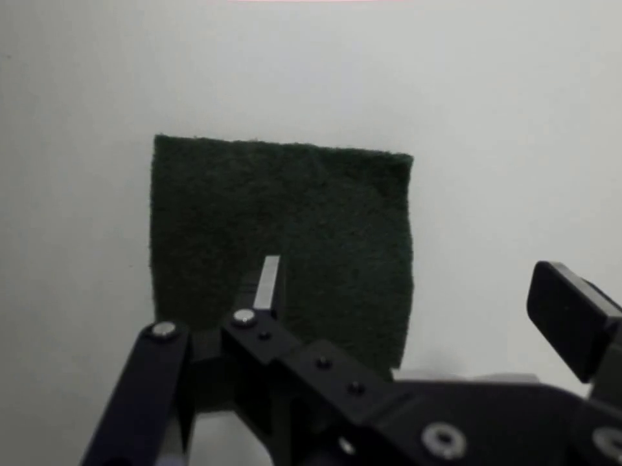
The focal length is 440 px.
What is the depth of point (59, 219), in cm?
20.8
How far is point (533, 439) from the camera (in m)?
0.076
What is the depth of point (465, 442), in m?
0.070
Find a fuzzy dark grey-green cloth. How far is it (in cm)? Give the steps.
Position in the image: (300, 201)
Edges: (150, 241), (411, 265)
Size in the image = sqrt((411 - 150)^2 + (265 - 241)^2) = 262 px
Actual size: about 11.8 cm
Depth = focal length * actual size / size in the image = 440 * 11.8 / 262 = 19.8 cm
